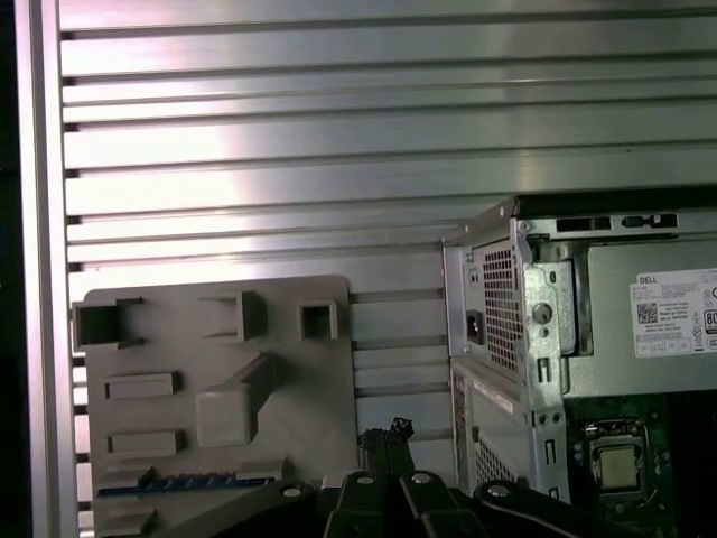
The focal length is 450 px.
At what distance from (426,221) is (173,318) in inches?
8.91

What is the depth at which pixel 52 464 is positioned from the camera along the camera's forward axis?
368 mm

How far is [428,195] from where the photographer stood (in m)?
0.38

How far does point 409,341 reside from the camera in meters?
0.38

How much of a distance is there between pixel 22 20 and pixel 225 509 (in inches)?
18.42

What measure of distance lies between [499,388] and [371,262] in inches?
6.27

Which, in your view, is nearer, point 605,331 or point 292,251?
point 605,331

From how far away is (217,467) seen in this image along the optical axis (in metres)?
0.36

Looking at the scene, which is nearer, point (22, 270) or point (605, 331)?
point (605, 331)

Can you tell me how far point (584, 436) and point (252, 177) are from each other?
13.68 inches

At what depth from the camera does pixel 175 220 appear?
37.5cm

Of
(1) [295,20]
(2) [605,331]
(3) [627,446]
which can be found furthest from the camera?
(1) [295,20]

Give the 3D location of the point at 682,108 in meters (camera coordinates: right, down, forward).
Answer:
(0.289, -0.148, 0.388)

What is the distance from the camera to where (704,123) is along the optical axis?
38.9 cm

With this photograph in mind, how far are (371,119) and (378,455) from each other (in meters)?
0.31

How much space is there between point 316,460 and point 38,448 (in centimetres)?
23.2

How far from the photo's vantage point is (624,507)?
0.36 m

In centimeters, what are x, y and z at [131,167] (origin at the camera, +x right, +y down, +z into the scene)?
(-19.2, -9.2, 37.6)

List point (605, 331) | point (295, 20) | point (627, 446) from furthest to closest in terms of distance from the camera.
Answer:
point (295, 20), point (627, 446), point (605, 331)

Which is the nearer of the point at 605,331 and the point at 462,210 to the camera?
the point at 605,331

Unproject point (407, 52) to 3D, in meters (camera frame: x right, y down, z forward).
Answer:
(0.044, -0.193, 0.382)

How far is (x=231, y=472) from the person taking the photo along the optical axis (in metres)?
0.36

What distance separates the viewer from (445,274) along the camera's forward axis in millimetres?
371
